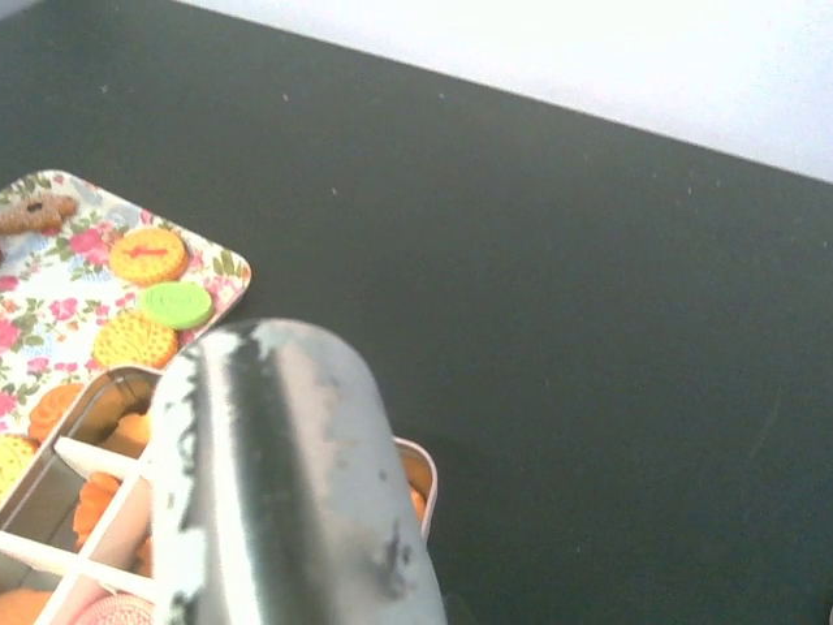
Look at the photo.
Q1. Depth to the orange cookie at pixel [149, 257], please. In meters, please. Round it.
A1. 0.39 m.

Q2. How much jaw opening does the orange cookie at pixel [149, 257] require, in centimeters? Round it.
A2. 5 cm.

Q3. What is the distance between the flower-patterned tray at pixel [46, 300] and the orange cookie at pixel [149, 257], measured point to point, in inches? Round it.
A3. 3 in.

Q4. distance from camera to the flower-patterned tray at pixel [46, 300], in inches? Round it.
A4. 15 in.

